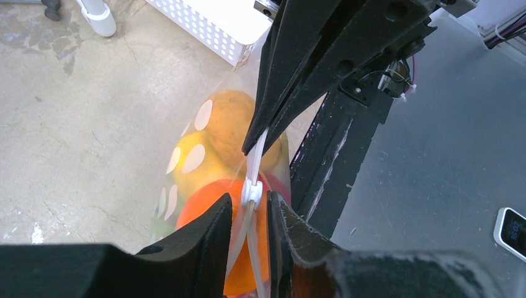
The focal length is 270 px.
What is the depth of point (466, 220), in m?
0.500
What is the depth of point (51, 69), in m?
0.393
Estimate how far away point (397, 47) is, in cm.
42.5
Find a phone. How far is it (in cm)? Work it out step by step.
Location: (510, 226)
Endpoints: (509, 208), (509, 251)
Size in the image = 251 - 208 = 43 px
True size: about 8.1 cm
Distance from the camera = focal length * true size / size in the image = 270 * 8.1 / 43 = 50.9 cm
